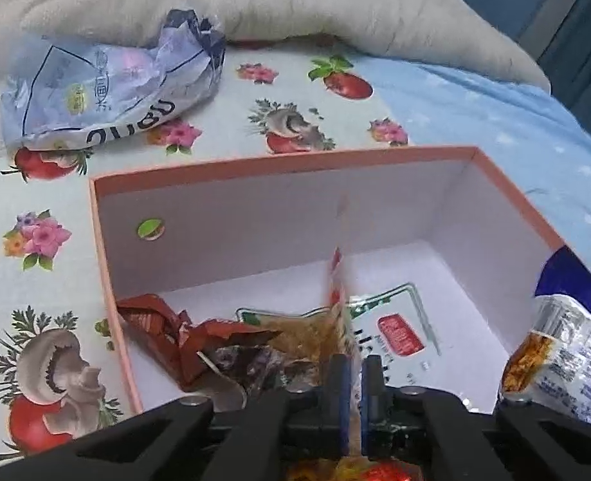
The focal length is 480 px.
Q1. depth of the open pink box at pixel column 515, row 211
In inches, please. Roughly is fine.
A1. 14

Q2. Which object has the greater depth, the point at column 486, row 253 or the wrappers at pixel column 206, row 340?
A2. point at column 486, row 253

Q3. Depth of the point at column 101, row 263 from the viewer? In inches, please. Roughly is fine.
A3. 8

Q4. Estimate depth: the point at column 137, row 46. In inches, please. Roughly is fine.
A4. 21

Q5. What's the distance to the point at column 200, row 437 from the camera position? In inches, please. Roughly is fine.
A5. 3

Q6. Verify: the point at column 0, row 145 has smaller depth from the camera than the point at column 312, row 66. Answer yes or no.
A6. Yes.

